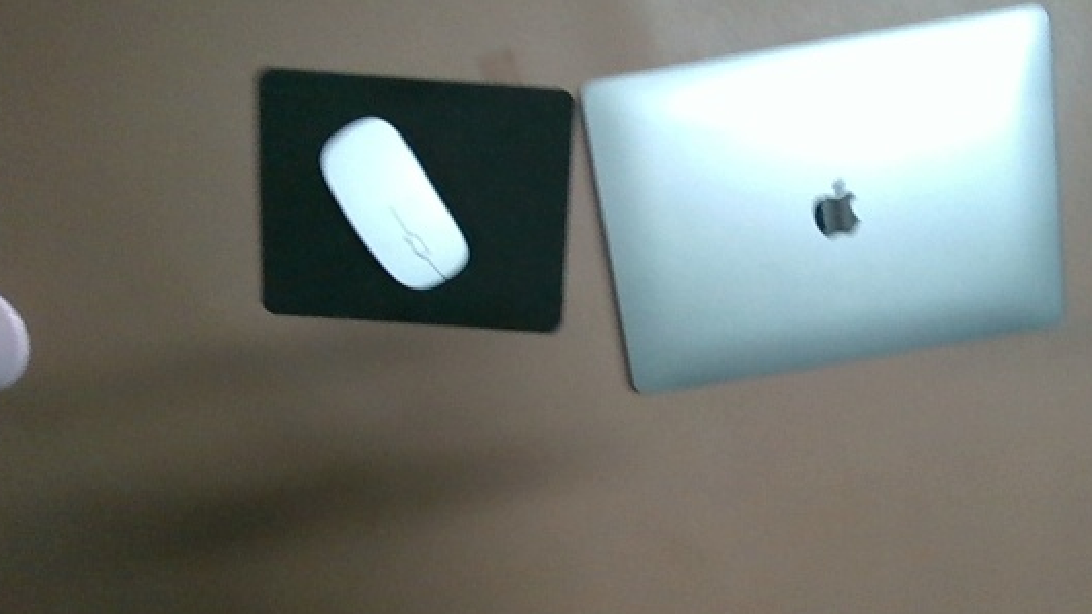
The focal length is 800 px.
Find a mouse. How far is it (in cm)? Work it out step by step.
Position in the image: (382, 187)
Edge pixels: (344, 126), (439, 284)
Apparent span = √((439 - 344)² + (284 - 126)²) = 184 px
True span ≈ 11.6 cm
Distance from the camera = focal length × true span / apparent span = 800 × 11.6 / 184 = 50.4 cm
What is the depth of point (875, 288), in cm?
54.2
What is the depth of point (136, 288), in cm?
53.9
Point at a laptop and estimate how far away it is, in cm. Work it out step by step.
Position in the image: (824, 202)
Edge pixels: (606, 240), (1055, 162)
Apparent span = √((1055 - 606)² + (240 - 162)²) = 456 px
True span ≈ 30.3 cm
Distance from the camera = focal length × true span / apparent span = 800 × 30.3 / 456 = 53.2 cm
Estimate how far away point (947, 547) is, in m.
0.594
